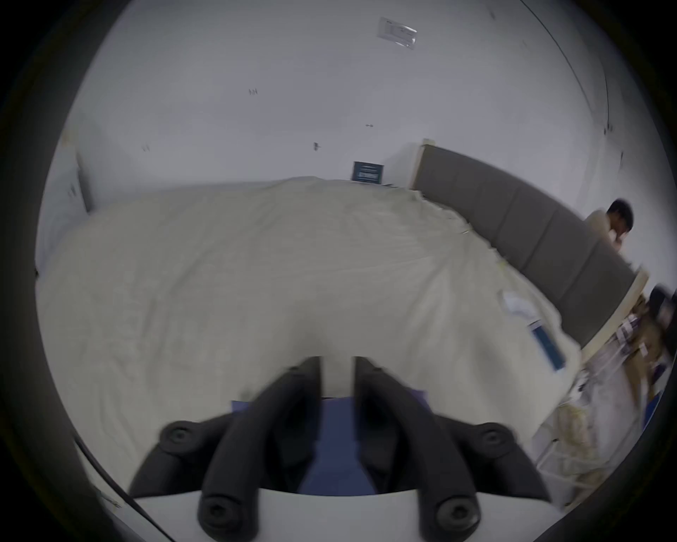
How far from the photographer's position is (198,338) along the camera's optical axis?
10.10 inches

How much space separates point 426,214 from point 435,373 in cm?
62.2

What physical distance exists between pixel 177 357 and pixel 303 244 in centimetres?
36.7

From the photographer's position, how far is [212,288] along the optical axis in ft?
1.115

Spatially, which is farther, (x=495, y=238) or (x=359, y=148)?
(x=359, y=148)

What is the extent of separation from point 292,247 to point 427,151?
3.229 ft

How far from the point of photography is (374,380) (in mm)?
81

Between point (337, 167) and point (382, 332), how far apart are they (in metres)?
0.954

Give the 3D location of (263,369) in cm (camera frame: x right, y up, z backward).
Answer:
(-10.4, -13.5, -24.3)

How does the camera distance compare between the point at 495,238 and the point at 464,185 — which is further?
the point at 464,185

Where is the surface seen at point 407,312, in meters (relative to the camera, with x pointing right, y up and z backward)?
(0.122, -0.073, -0.343)

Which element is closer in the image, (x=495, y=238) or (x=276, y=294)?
(x=276, y=294)

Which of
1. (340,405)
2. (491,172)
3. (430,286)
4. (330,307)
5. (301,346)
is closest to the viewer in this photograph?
(340,405)

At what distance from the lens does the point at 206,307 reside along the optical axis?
0.304 meters

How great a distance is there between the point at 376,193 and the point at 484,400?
0.858m

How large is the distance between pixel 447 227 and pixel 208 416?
0.798 m

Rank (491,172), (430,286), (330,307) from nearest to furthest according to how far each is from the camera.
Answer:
(330,307) < (430,286) < (491,172)

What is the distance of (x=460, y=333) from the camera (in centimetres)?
30.9

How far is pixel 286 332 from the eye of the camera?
29.4cm

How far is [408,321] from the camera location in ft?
1.079

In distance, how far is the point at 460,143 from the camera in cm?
98.9

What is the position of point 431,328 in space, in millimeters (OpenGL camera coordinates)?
(162, -99, -318)

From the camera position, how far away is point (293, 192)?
82.5 centimetres
